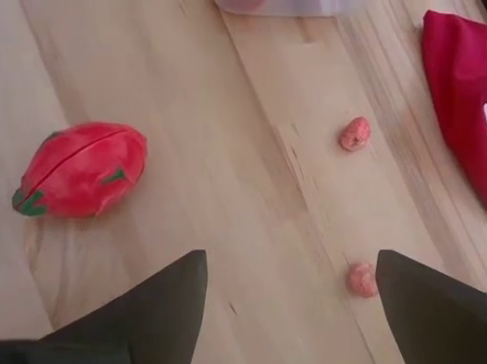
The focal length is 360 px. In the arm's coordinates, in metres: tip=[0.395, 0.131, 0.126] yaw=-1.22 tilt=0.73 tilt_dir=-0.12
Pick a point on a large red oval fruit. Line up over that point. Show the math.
Large red oval fruit: pixel (86, 166)
Spot straight below the gripper: (200, 282)
Gap right in the image: about -0.071 m
Gap up in the image: about 0.054 m
Image right, in the arm's axes = (cos(yaw), sin(yaw)) = (cos(-1.22), sin(-1.22)) = (0.344, -0.939)
Image up, in the arm's axes = (-sin(yaw), cos(yaw)) = (0.939, 0.344)
Move = gap right * image right + gap up * image up = -0.071 * (0.344, -0.939) + 0.054 * (0.939, 0.344) = (0.026, 0.085) m
Goal = tip + move = (0.395, 0.131) + (0.026, 0.085) = (0.421, 0.216) m
Length of the move = sqrt(0.026^2 + 0.085^2) = 0.089 m
Lined up before the move (within 0.02 m)? 0.089 >= 0.02, so no
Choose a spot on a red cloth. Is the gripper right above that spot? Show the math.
Red cloth: pixel (473, 67)
Spot straight below the gripper: (200, 282)
Gap right in the image: about 0.261 m
Gap up in the image: about 0.216 m
Image right, in the arm's axes = (cos(yaw), sin(yaw)) = (cos(-1.22), sin(-1.22)) = (0.344, -0.939)
Image up, in the arm's axes = (-sin(yaw), cos(yaw)) = (0.939, 0.344)
Move = gap right * image right + gap up * image up = 0.261 * (0.344, -0.939) + 0.216 * (0.939, 0.344) = (0.293, -0.171) m
Goal = tip + move = (0.395, 0.131) + (0.293, -0.171) = (0.688, -0.040) m
Length of the move = sqrt(0.293^2 + (-0.171)^2) = 0.339 m
Lined up (within 0.02 m)? 0.339 >= 0.02, so no
